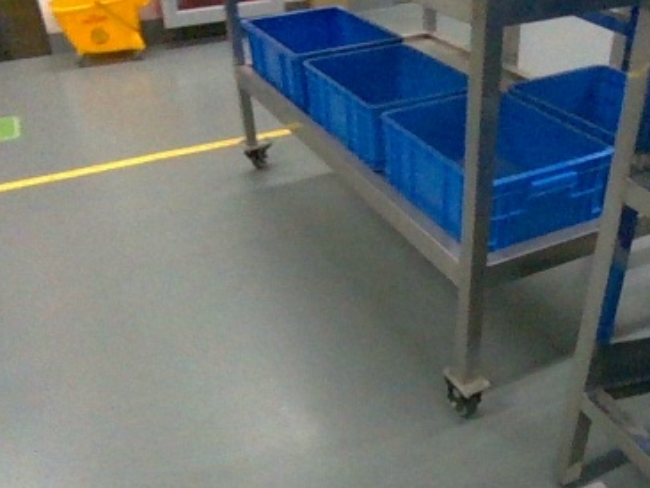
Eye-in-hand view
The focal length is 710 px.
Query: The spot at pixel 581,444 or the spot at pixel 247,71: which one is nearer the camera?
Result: the spot at pixel 581,444
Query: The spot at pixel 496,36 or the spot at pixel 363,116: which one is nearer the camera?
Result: the spot at pixel 496,36
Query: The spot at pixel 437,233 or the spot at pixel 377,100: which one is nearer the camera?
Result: the spot at pixel 437,233
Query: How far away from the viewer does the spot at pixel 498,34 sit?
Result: 1.10 metres
